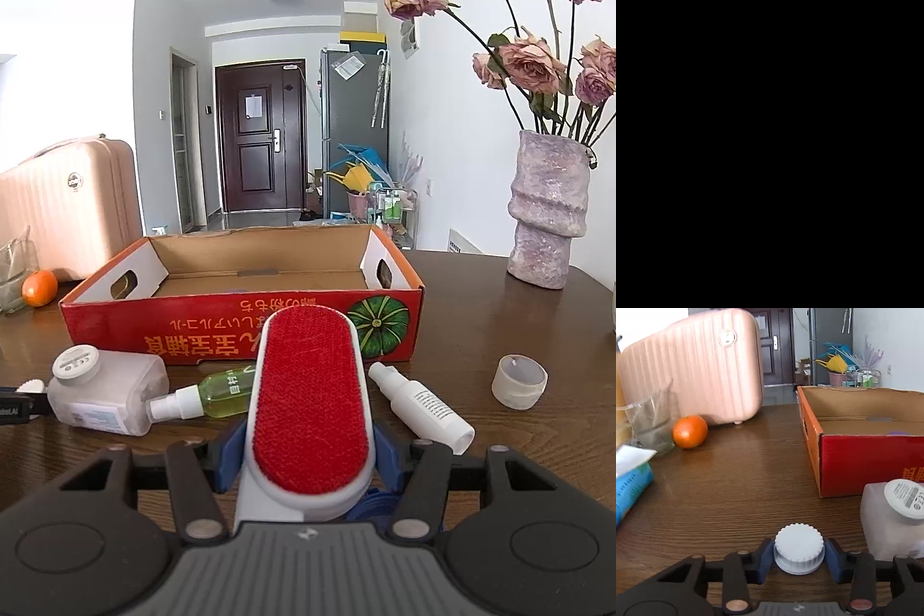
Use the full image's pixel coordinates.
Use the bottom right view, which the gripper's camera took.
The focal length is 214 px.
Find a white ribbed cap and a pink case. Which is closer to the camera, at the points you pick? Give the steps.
White ribbed cap: at (799, 548), depth ≈ 14.5 cm
Pink case: at (693, 375), depth ≈ 31.3 cm
Comparison: 14.5 < 31.3
Closer: white ribbed cap
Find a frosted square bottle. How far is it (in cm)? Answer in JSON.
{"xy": [912, 517], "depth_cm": 12.5}
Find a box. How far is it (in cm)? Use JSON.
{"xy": [909, 463], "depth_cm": 19.7}
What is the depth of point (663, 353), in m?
0.269
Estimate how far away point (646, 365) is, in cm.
27.3
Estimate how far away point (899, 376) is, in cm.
137.0
